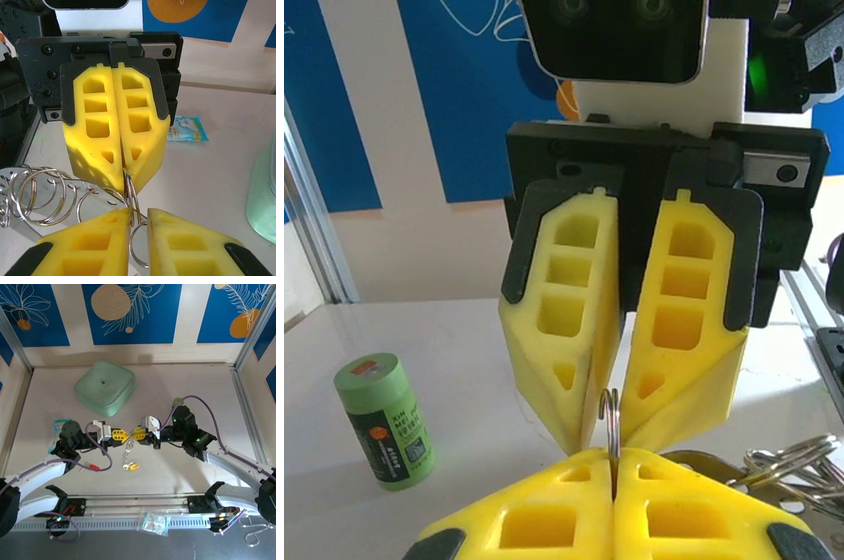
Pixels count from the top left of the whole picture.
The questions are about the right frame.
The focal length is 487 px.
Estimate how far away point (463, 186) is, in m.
0.744
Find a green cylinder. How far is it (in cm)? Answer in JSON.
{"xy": [386, 419], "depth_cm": 37.3}
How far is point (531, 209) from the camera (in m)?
0.130
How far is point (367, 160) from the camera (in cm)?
74.7
